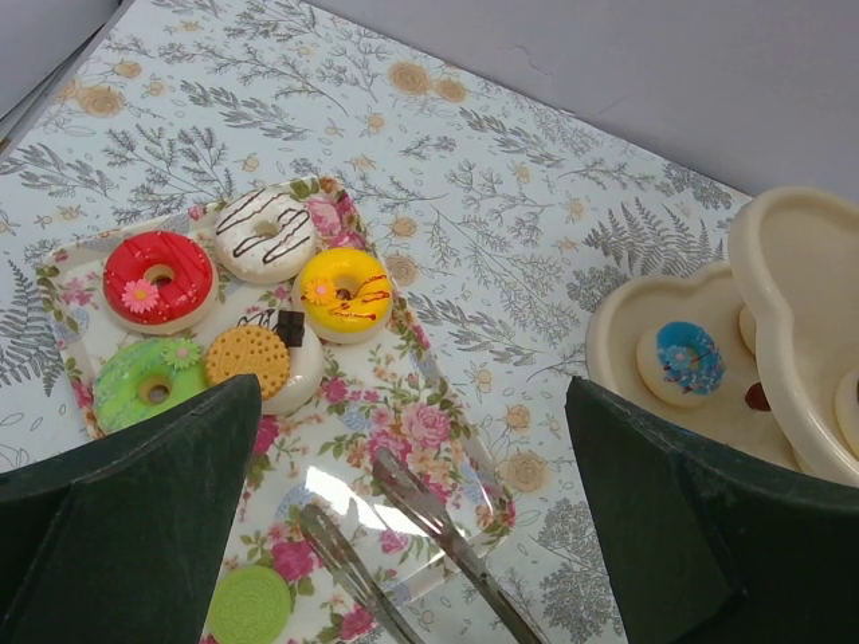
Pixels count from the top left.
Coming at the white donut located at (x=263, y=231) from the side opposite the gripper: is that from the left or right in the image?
left
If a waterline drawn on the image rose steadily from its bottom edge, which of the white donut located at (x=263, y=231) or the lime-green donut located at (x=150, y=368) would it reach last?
the white donut
